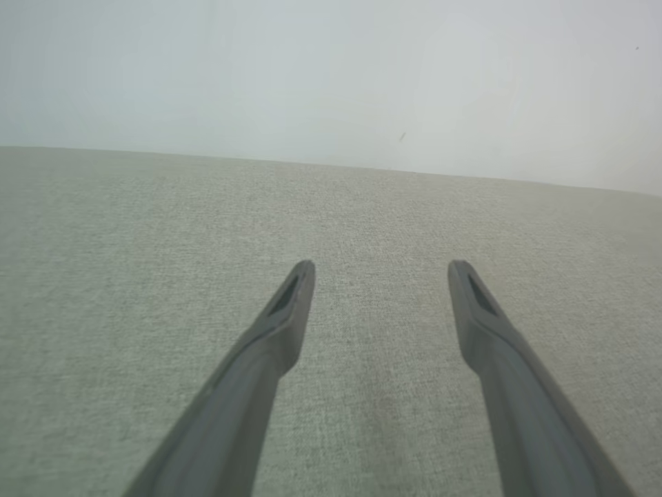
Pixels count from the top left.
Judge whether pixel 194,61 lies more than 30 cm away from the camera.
yes

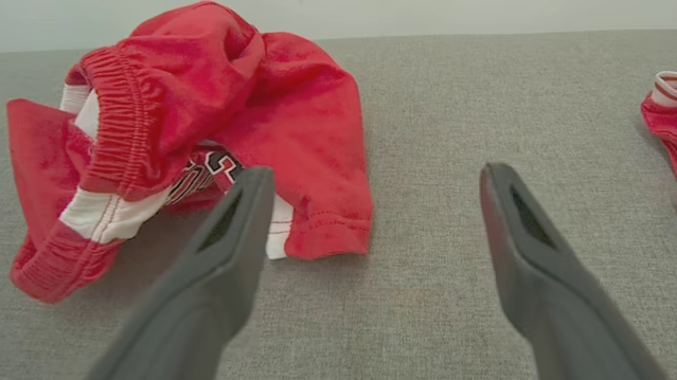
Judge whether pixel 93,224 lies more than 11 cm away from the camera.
yes

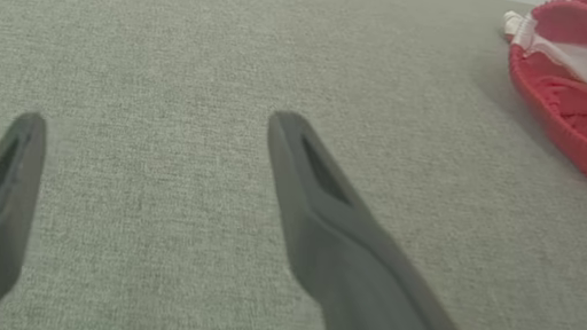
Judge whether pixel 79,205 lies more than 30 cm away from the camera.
no

